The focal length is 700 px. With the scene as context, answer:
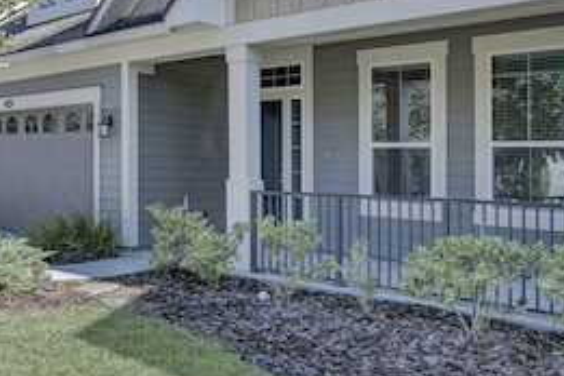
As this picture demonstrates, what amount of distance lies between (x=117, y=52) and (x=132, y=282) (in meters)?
3.63

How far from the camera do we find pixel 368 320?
263 inches

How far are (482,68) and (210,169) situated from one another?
190 inches

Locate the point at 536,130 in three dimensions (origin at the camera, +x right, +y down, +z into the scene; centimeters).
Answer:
(280, -65, 822)

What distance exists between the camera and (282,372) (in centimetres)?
523

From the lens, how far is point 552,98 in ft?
26.9

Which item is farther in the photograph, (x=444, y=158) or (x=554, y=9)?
(x=444, y=158)

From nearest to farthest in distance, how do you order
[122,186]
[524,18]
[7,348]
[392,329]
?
[7,348] < [392,329] < [524,18] < [122,186]

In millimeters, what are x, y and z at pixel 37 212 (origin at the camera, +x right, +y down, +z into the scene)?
(-4265, 433, 11855)

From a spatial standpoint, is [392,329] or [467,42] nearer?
[392,329]

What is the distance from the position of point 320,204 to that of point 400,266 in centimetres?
200

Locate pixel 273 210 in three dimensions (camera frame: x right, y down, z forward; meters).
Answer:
(-0.14, 0.29, 9.19)

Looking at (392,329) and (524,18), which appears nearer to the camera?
(392,329)

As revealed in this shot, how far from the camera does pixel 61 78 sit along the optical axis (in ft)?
36.4

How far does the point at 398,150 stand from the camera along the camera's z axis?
9209mm

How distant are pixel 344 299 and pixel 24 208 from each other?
23.2 ft

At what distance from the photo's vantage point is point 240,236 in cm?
795

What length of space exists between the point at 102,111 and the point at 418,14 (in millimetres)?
5228

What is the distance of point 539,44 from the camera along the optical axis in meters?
8.18

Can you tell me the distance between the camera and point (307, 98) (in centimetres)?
995

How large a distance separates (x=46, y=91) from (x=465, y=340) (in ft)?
26.7

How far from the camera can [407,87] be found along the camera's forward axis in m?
9.18

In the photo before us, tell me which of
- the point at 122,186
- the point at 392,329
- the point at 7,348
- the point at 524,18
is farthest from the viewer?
the point at 122,186
